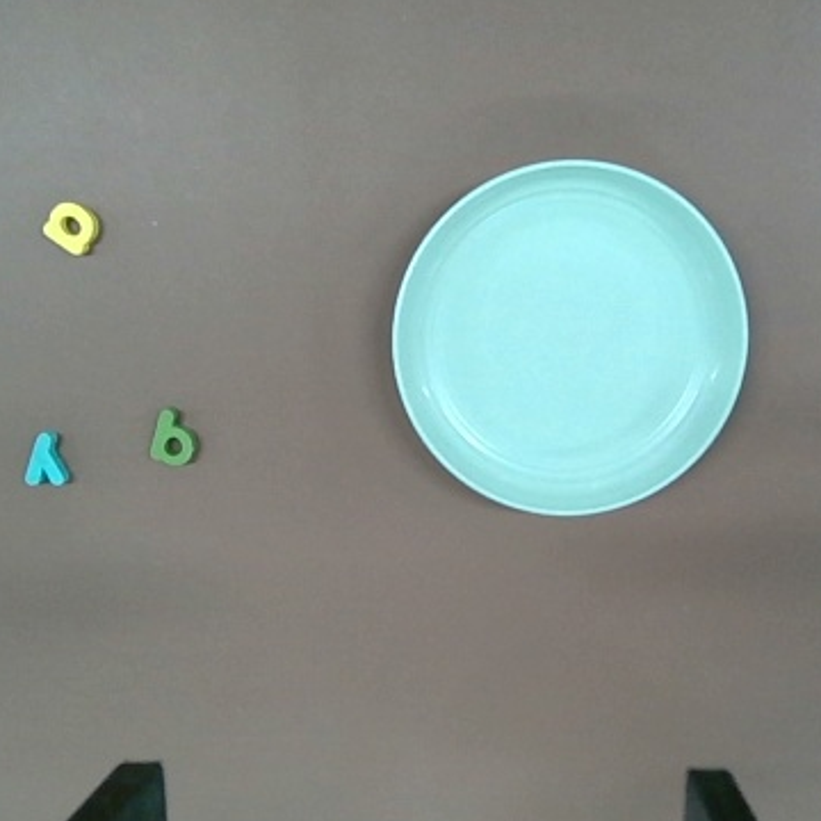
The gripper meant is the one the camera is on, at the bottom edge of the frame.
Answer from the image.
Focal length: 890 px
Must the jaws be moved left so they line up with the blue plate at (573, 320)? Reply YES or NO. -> NO
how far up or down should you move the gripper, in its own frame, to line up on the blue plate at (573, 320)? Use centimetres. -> Go 10.3 cm up.
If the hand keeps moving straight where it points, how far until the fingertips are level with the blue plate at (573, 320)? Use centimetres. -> 36.0 cm ahead.
